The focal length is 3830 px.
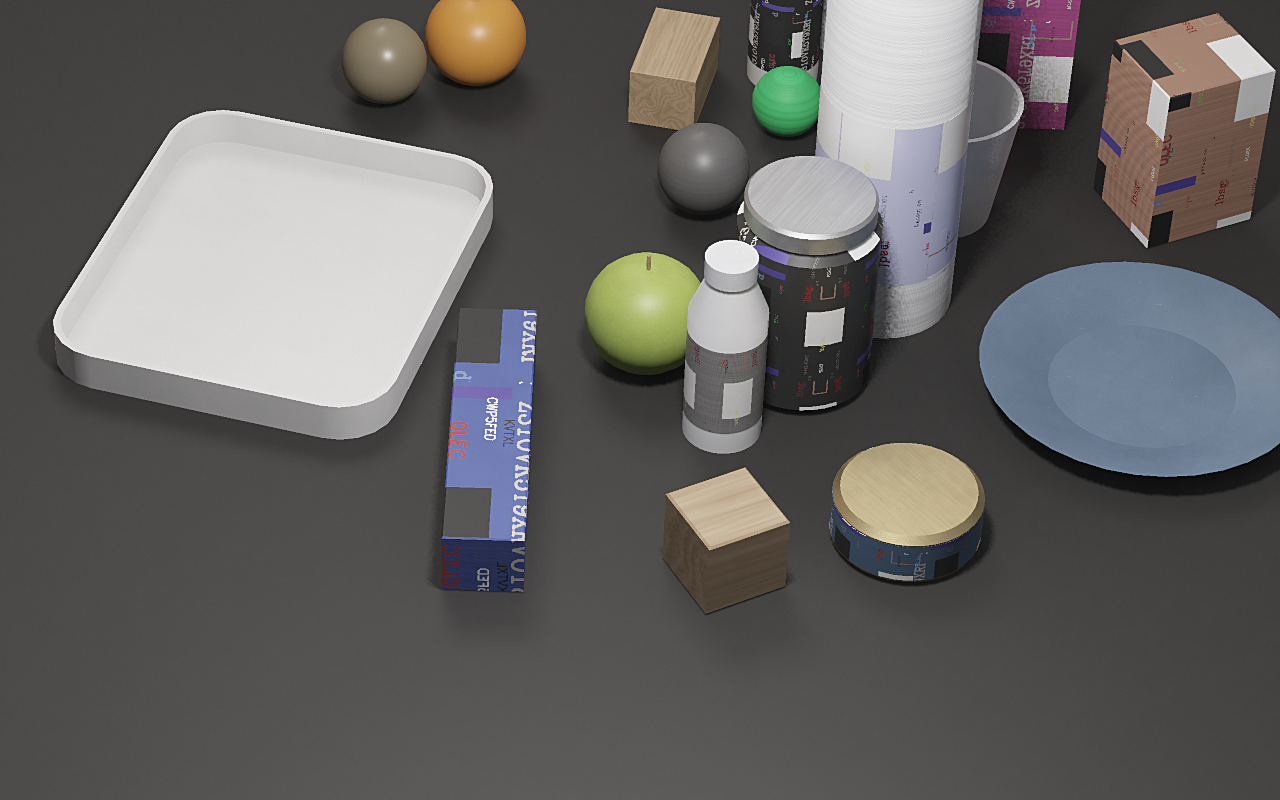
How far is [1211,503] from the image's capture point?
7.138 ft

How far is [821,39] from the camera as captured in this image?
8.184 feet

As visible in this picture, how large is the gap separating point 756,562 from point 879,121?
0.272 m

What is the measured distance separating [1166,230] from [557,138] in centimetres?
38.6

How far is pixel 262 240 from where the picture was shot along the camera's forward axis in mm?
2324

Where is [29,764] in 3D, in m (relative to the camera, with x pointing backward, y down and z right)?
(-1.993, 0.190, -0.318)

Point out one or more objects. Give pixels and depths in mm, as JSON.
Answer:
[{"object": "tray", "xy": [276, 274], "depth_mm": 2300}, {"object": "ball", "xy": [384, 61], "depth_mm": 2400}]

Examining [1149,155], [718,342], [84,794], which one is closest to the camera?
[84,794]

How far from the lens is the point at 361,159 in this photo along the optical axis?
2.377 metres

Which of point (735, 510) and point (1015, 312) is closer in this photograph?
point (735, 510)

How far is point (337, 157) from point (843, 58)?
14.79 inches

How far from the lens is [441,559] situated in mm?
2086

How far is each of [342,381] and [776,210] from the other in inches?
10.93

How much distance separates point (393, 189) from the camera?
2.366 metres

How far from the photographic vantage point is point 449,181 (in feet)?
7.772

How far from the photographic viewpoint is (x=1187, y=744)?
2031 mm

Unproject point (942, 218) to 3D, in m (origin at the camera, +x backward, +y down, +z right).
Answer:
(-2.233, -0.106, 0.177)

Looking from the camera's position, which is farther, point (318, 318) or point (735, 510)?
point (318, 318)
